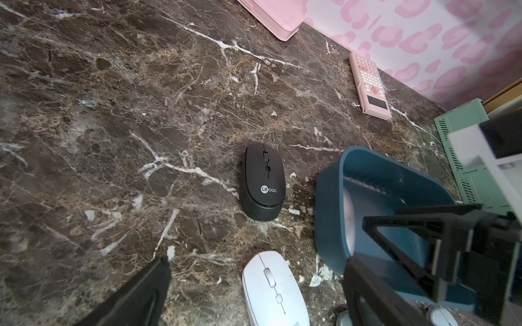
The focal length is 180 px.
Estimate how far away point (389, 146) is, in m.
0.39
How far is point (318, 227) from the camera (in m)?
0.24
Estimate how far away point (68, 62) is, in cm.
21.4
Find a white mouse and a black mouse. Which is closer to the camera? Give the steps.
White mouse: pixel (276, 306), depth: about 17.9 cm
Black mouse: pixel (261, 178), depth: about 22.1 cm
Comparison: 17.9 < 22.1
Answer: white mouse
